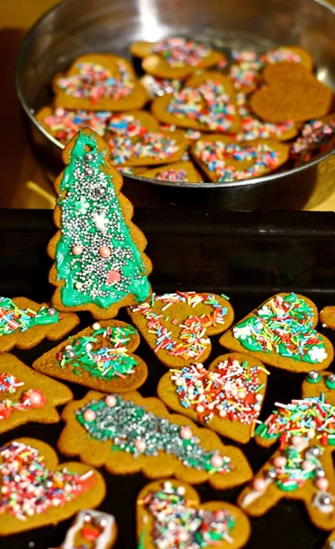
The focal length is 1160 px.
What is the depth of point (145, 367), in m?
0.621
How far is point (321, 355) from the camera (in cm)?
62.7
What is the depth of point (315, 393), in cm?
61.0
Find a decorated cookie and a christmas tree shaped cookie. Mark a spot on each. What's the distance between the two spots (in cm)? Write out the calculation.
Decorated cookie: at (95, 234), depth ≈ 62.5 cm
Christmas tree shaped cookie: at (147, 440), depth ≈ 58.6 cm
Difference in the image plane ≈ 10.9 cm
Depth difference = 62.5 - 58.6 = 3.9 cm
Distance = √(difference in the image plane² + depth difference²) = √(10.9² + 3.9²) = 11.6 cm
